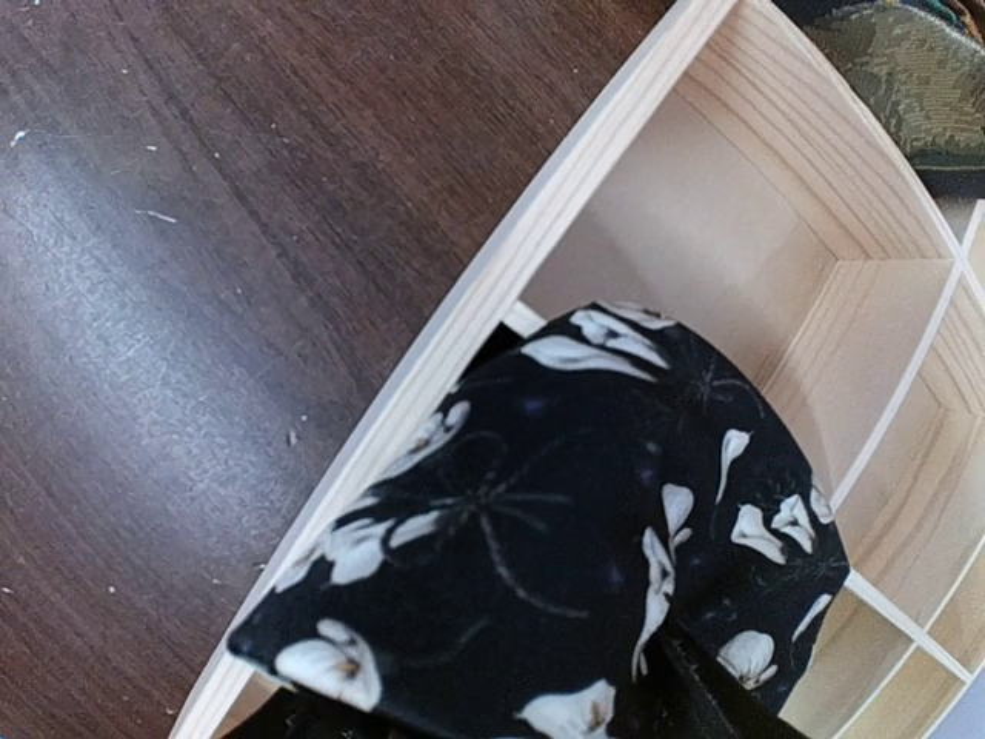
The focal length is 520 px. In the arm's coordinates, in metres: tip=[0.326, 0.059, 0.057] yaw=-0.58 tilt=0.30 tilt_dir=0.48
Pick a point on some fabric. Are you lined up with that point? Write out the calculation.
Fabric: at (601, 538)
Where the gripper would land: (480, 540)
Offset right in the picture ≈ 0.006 m
Offset up in the picture ≈ 0.040 m
Picture right, in the arm's axes = (cos(yaw), sin(yaw)) = (cos(-0.58), sin(-0.58)) = (0.836, -0.548)
Picture up, in the arm's axes = (-sin(yaw), cos(yaw)) = (0.548, 0.836)
Move = offset right · picture right + offset up · picture up = 0.006 · (0.836, -0.548) + 0.040 · (0.548, 0.836) = (0.027, 0.030) m
Goal = tip + move = (0.326, 0.059) + (0.027, 0.030) = (0.353, 0.089) m
Distance to move = √(0.027² + 0.030²) = 0.040 m
Lined up (within 0.02 m)? 0.040 ≥ 0.02, so no
